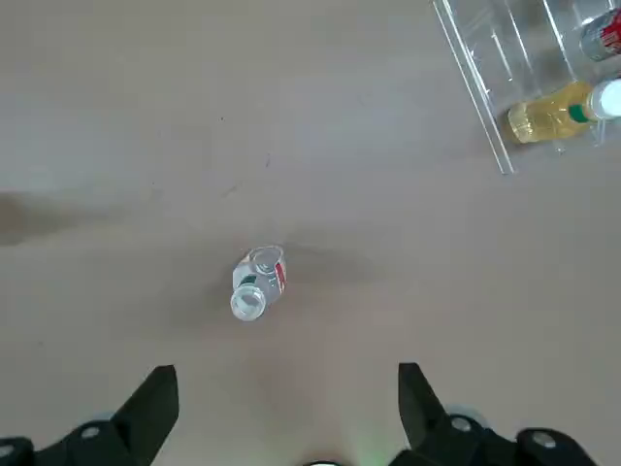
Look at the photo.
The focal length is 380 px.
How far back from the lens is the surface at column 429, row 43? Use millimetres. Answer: The camera is 572 mm from the surface at column 429, row 43.
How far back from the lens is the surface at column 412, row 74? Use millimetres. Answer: The camera is 581 mm from the surface at column 412, row 74.
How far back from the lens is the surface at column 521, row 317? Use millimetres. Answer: The camera is 640 mm from the surface at column 521, row 317.
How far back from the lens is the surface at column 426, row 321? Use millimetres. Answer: The camera is 646 mm from the surface at column 426, row 321.
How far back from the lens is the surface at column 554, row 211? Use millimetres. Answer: The camera is 609 mm from the surface at column 554, row 211.
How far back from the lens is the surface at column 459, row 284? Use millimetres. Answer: The camera is 634 mm from the surface at column 459, row 284.
